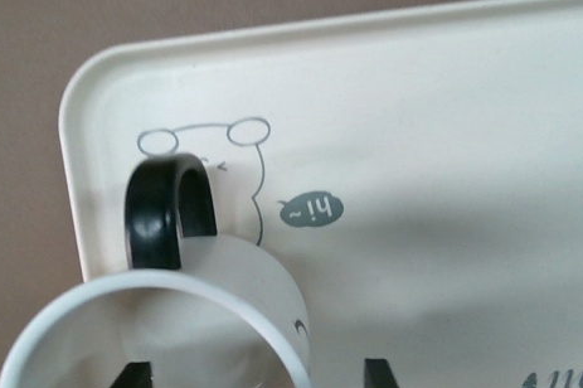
Question: Suppose I mirror this picture across its horizontal axis. Would the tray located at (464,173) then appear on the left or right?
Answer: right

Question: If the camera rolled a half turn around its lens axis, which side of the image would the tray located at (464,173) be on, right or left?
Answer: left

Question: If you stood behind the camera looking the way it points, which hand would be on the side of the black loop handle located at (169,200): left or right?
Answer: left

